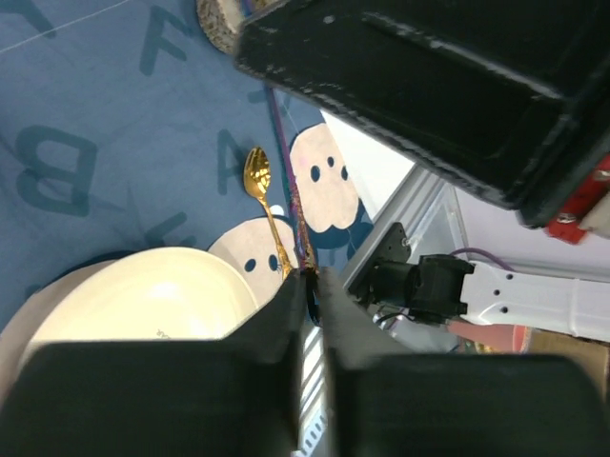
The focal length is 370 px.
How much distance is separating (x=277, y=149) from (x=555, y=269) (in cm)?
67.9

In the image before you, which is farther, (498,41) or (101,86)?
(101,86)

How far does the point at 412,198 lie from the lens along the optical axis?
621mm

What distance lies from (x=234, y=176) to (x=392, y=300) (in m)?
0.278

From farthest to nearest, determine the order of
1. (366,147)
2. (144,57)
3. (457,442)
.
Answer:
(366,147)
(144,57)
(457,442)

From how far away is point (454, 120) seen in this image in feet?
0.280

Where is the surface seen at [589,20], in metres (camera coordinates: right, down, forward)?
(0.054, -0.040, 0.071)

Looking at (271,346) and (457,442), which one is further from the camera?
(271,346)

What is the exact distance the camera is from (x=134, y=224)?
28.9cm

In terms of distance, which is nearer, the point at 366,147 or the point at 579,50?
the point at 579,50

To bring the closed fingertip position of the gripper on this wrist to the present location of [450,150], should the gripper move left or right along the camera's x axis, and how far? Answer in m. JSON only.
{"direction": "right", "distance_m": 0.031}

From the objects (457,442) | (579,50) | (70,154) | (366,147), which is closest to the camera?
(457,442)

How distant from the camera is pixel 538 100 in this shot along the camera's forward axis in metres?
0.076

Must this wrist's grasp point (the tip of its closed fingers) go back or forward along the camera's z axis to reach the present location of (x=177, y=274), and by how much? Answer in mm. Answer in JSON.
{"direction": "forward", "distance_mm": 157}

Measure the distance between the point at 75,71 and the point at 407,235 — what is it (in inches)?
19.60

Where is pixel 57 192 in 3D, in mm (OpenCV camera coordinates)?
(-171, -25, 250)

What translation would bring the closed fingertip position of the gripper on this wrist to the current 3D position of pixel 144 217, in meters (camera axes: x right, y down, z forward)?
(-0.132, -0.028, 0.145)

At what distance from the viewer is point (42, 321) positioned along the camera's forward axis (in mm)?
249

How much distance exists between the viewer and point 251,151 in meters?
0.351

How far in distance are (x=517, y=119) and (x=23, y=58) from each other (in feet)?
0.932

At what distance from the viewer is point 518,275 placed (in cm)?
39.2

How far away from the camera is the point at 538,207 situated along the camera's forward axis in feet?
0.241

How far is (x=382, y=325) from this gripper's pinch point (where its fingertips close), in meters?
0.456

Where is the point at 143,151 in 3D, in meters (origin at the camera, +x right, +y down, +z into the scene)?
(-0.131, -0.061, 0.290)

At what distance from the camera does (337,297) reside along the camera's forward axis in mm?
107

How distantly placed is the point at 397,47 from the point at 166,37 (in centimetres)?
27.6

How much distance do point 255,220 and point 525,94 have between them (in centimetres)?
31.7
